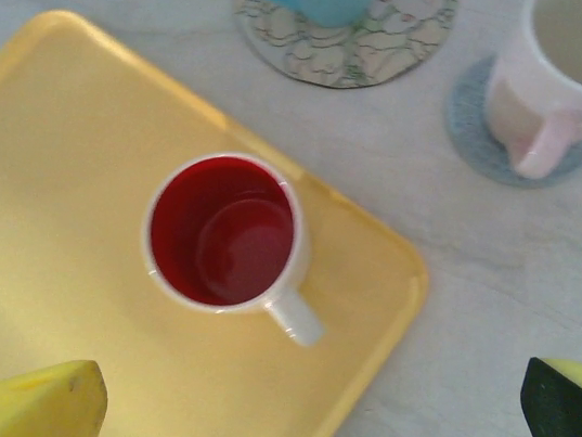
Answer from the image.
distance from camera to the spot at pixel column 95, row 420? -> 9.2 centimeters
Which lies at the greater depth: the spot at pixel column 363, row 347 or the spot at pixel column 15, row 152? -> the spot at pixel column 15, row 152
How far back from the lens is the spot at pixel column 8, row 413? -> 6.9 centimeters
